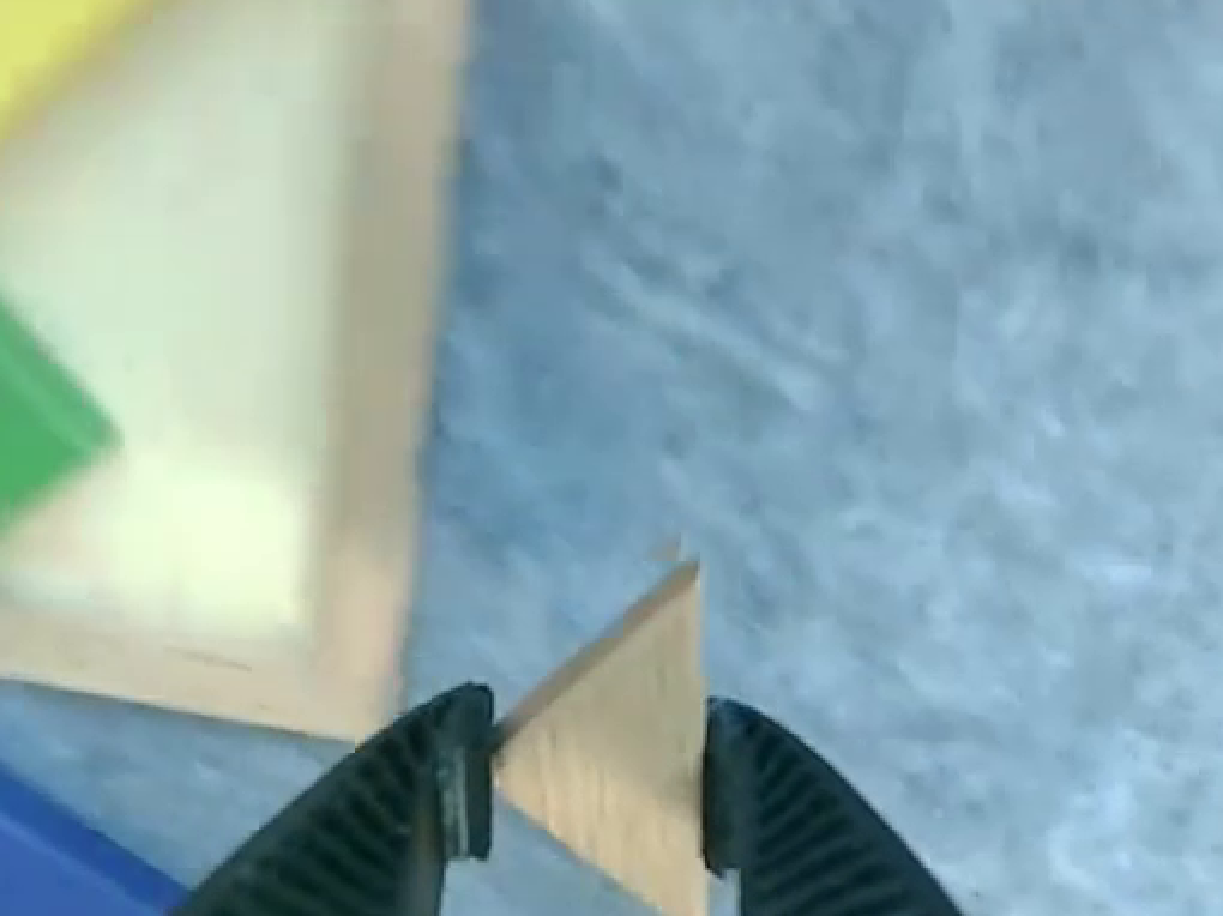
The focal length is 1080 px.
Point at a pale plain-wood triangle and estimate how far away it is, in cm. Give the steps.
Position in the image: (634, 842)
Edge pixels: (497, 749), (703, 746)
Size in the image = sqrt((703 - 497)**2 + (749 - 746)**2) = 206 px
True size ~ 2.2 cm
Depth = focal length * true size / size in the image = 1080 * 2.2 / 206 = 11.5 cm
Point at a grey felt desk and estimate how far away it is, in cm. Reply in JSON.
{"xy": [970, 308], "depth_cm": 13.4}
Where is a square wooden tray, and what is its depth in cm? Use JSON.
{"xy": [396, 428], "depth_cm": 13.4}
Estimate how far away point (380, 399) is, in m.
0.133
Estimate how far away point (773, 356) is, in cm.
13.7
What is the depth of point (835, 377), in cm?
13.8
